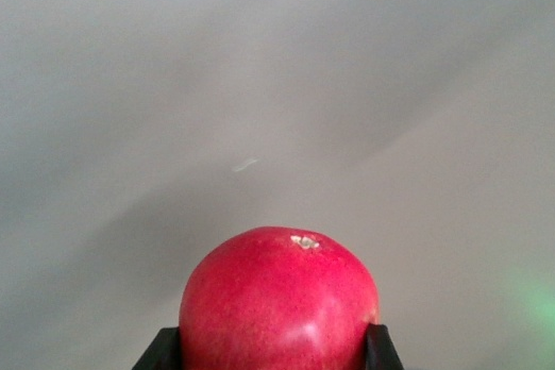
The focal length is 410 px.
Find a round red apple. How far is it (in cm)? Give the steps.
Pixel: (280, 304)
Opposite edges: (180, 332), (364, 336)
Size in the image = sqrt((364 - 180)**2 + (336 - 332)**2) = 184 px
Physical size ~ 6.0 cm
Distance from the camera = focal length * physical size / size in the image = 410 * 6.0 / 184 = 13.4 cm
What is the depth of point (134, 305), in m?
0.328
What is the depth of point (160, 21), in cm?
23.9
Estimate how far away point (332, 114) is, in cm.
29.6
